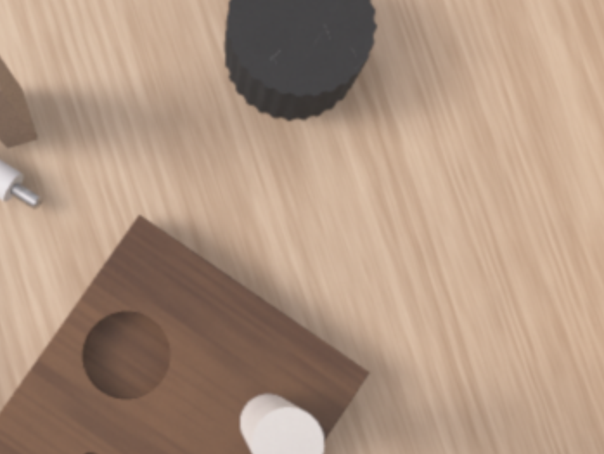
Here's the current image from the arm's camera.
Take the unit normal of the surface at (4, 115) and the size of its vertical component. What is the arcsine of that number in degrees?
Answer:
0
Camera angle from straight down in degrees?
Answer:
11
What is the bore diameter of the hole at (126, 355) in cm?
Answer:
3.0
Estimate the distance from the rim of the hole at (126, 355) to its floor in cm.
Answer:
0.7
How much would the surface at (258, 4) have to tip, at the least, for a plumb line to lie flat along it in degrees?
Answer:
90
